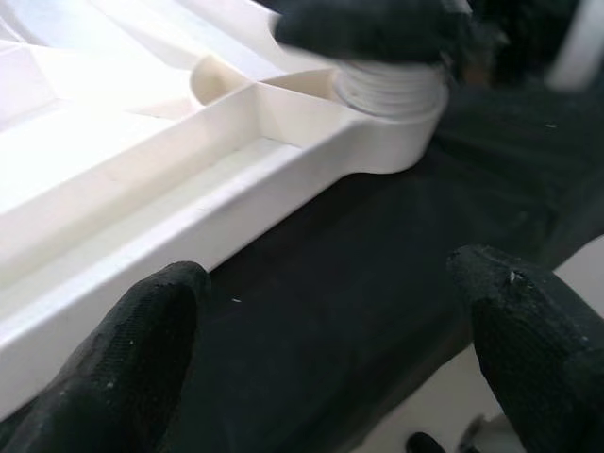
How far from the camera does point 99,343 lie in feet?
0.215

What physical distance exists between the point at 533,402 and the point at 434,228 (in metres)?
0.157

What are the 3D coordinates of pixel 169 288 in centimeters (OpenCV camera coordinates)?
(-2.9, 1.3, 8.0)

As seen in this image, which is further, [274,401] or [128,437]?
[274,401]

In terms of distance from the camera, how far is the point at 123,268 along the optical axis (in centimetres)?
14.6

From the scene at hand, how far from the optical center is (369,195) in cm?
23.1

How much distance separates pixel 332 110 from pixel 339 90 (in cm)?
1.2

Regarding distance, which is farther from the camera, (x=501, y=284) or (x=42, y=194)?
(x=42, y=194)

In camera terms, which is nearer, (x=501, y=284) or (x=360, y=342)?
(x=501, y=284)

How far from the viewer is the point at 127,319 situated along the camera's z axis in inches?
2.74

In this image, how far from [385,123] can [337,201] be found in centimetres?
5.2

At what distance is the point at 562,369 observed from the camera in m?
0.061

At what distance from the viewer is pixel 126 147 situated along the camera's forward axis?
17.7 centimetres

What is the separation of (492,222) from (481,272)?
15.3 centimetres

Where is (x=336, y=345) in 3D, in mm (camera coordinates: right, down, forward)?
(13, 57, 182)

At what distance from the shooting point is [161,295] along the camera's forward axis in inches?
3.02

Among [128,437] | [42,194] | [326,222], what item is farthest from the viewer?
[326,222]

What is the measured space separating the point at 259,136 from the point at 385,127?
7.9cm

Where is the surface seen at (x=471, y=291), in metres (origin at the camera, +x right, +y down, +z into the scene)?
(0.037, 0.015, 0.087)

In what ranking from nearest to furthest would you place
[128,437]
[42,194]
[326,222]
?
[128,437], [42,194], [326,222]

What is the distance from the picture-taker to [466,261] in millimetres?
94

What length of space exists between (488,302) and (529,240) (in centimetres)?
16.8

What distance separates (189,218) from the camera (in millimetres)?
164
